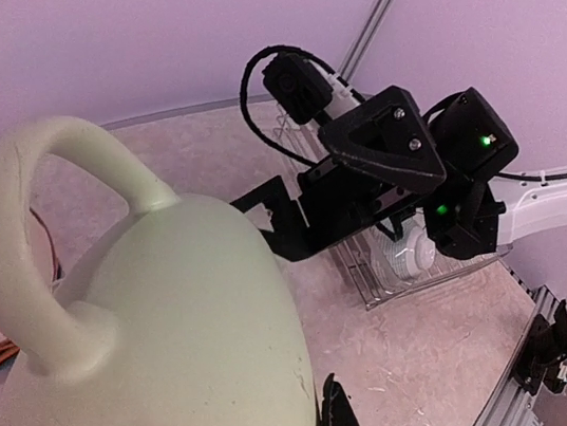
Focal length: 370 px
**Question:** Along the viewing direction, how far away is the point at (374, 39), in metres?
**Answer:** The distance from the camera to the point at (374, 39) is 0.861 metres.

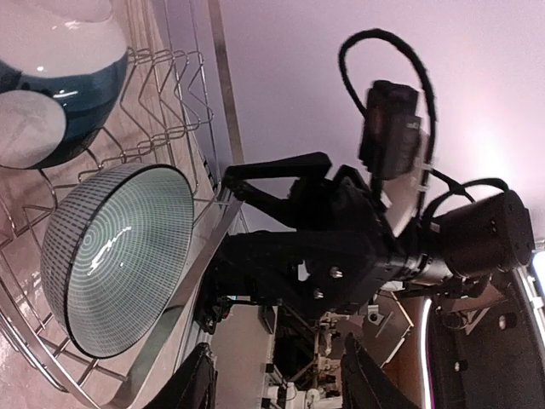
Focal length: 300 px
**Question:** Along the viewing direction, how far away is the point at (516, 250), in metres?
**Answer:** The distance from the camera to the point at (516, 250) is 0.159 metres.

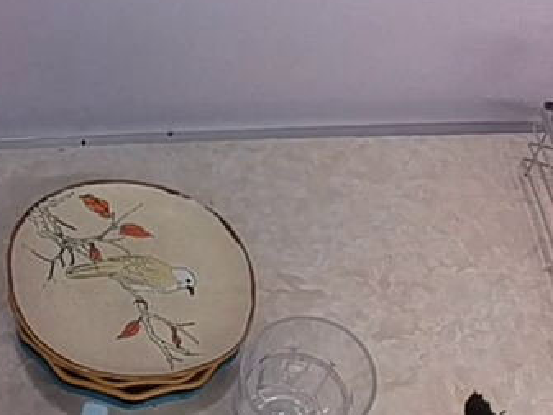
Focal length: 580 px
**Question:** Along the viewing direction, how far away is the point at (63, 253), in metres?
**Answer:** The distance from the camera to the point at (63, 253) is 0.443 metres.

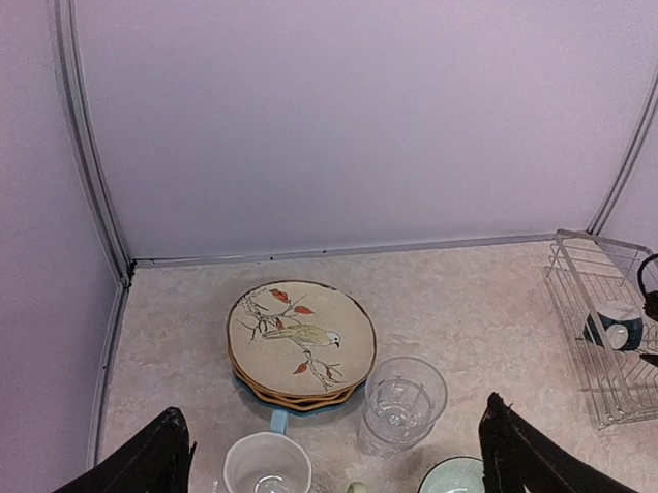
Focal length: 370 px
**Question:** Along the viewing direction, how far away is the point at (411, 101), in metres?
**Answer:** The distance from the camera to the point at (411, 101) is 0.547 metres.

